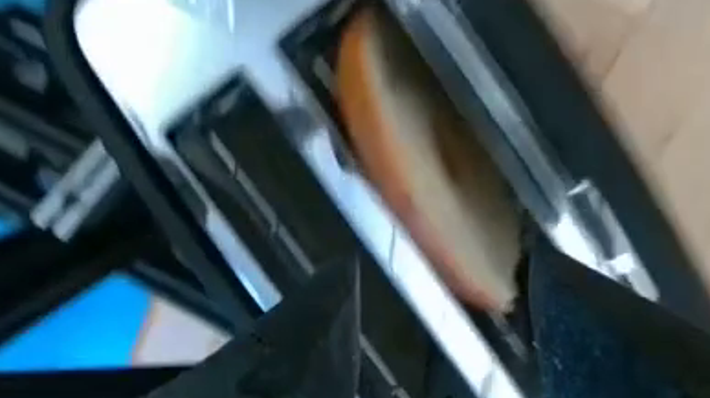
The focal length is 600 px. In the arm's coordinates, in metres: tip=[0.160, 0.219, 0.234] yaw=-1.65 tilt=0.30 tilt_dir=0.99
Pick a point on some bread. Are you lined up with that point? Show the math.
Bread: at (419, 176)
Going straight down, the gripper lands at: (473, 206)
Offset right in the picture ~ -0.016 m
Offset up in the picture ~ 0.009 m
Picture right, in the arm's axes = (cos(yaw), sin(yaw)) = (cos(-1.65), sin(-1.65)) = (-0.079, -0.997)
Picture up, in the arm's axes = (-sin(yaw), cos(yaw)) = (0.997, -0.079)
Move = offset right * picture right + offset up * picture up = -0.016 * (-0.079, -0.997) + 0.009 * (0.997, -0.079) = (0.010, 0.015) m
New position = tip + move = (0.160, 0.219) + (0.010, 0.015) = (0.170, 0.234) m
Distance to move = sqrt(0.010**2 + 0.015**2) = 0.018 m
Lined up (within 0.02 m)? 0.018 < 0.02, so yes
